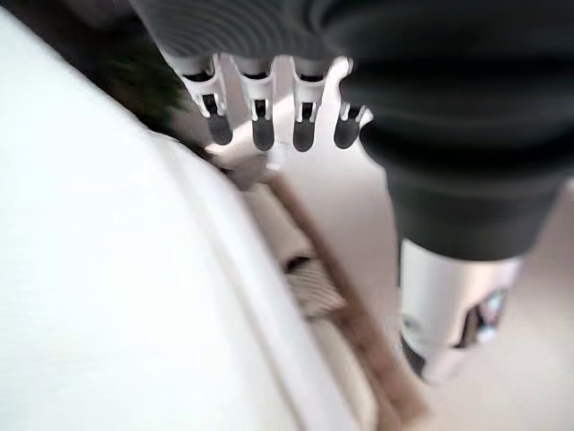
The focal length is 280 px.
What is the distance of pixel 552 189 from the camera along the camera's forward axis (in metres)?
0.09

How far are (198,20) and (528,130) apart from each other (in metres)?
0.10

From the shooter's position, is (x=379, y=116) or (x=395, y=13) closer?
(x=395, y=13)

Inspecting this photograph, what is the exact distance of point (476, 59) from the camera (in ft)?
0.17

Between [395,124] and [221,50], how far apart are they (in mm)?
62

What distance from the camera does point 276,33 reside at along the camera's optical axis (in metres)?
0.08

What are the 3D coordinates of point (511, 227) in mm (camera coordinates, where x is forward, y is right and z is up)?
(101, 79, 1)

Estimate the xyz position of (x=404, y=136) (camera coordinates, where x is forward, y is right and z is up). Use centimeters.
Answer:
(7.6, 3.0, 2.5)

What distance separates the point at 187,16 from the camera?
79 millimetres

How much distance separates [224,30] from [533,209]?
11.5 centimetres

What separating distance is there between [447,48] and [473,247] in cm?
8.3

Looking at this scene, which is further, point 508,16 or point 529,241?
point 529,241

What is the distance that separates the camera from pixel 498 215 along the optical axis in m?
0.10

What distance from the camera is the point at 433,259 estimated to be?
12.8 cm

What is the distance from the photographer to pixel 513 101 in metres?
0.06

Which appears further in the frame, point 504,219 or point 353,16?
point 504,219

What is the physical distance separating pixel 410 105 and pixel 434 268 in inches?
3.64

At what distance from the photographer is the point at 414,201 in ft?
0.34

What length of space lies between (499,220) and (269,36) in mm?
97

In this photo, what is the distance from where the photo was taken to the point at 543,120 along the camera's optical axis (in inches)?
2.77

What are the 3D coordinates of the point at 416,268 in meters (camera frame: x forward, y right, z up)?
(0.142, 0.062, -0.019)

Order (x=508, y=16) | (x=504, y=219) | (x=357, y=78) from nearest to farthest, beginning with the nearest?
(x=508, y=16)
(x=357, y=78)
(x=504, y=219)

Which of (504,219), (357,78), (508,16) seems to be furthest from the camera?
(504,219)
